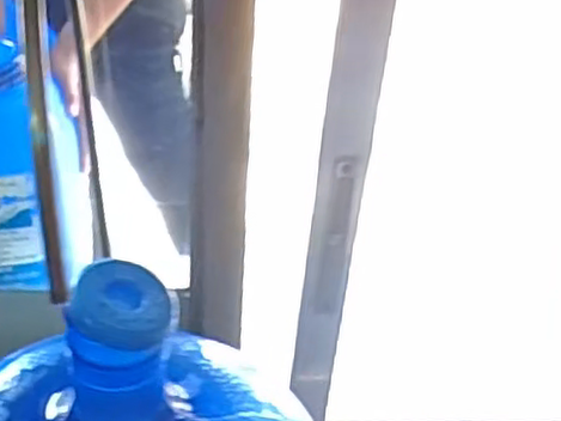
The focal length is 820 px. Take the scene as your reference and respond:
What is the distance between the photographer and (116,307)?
401 mm

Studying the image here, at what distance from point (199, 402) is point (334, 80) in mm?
364

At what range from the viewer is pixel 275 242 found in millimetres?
867

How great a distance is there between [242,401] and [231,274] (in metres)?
0.382

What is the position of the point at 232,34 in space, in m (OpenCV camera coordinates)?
(-0.044, -0.154, 0.730)

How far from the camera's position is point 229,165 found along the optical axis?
803 millimetres

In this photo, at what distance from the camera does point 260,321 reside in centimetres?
90.9

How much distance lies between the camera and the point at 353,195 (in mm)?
795

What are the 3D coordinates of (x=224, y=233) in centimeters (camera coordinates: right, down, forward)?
(-5.9, 2.4, 84.9)

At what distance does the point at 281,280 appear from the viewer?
34.91 inches

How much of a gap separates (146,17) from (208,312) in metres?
0.444

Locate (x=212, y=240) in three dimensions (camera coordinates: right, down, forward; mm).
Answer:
(-72, 32, 854)

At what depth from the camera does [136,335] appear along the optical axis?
0.406m

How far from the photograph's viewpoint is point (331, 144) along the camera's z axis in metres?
0.780

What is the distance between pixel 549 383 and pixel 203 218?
64.1 centimetres

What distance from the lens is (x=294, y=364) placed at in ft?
3.044
